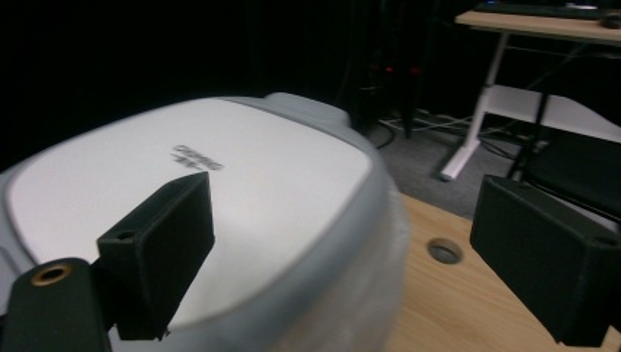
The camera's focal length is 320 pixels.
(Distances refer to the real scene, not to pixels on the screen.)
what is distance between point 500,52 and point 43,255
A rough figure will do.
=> roughly 1805 mm
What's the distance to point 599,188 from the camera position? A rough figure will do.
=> The depth is 844 mm.
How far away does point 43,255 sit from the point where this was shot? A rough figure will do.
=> 124 mm, roughly.
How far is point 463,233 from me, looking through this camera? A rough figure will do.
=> That's 475 mm.
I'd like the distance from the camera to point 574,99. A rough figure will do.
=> It's 778 mm away.
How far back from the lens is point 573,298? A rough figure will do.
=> Somewhere near 62 mm.
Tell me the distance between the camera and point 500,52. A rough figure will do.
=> Estimated at 1492 mm.
